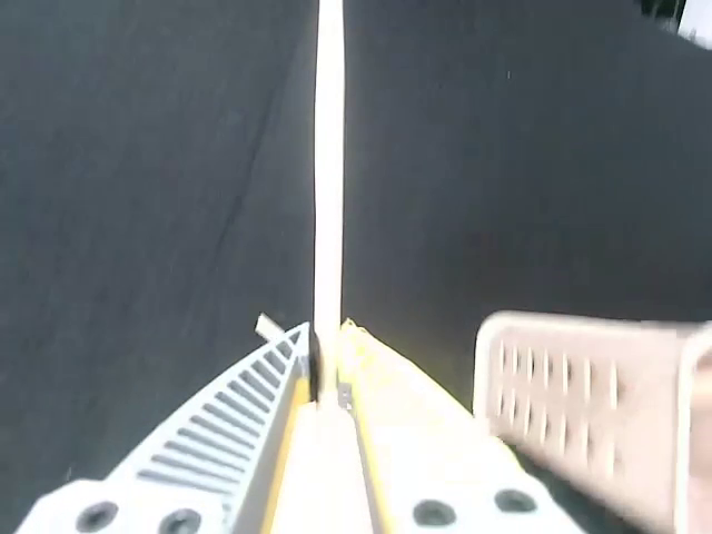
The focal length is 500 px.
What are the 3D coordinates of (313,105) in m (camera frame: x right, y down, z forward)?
(-0.019, -0.094, 0.308)

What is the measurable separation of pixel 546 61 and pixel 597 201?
0.097 meters

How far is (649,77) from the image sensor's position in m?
0.340

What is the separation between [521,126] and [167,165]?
0.220 m

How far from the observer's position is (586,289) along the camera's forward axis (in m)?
0.324

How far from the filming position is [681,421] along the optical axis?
6.56 inches

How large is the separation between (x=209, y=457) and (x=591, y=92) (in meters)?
0.341

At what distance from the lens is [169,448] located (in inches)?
3.47

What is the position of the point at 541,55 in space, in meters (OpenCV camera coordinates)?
(0.128, -0.133, 0.330)

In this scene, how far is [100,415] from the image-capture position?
28.0cm

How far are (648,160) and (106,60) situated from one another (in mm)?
345

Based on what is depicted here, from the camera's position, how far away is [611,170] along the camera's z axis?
33.3 centimetres

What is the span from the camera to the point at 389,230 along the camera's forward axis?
31.0 centimetres

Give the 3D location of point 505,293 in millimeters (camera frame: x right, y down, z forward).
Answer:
(101, 21, 318)

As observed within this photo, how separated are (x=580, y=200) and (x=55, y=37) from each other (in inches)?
13.09

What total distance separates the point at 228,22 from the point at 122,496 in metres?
0.292

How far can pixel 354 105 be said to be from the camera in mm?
311

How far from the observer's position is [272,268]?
0.979 feet
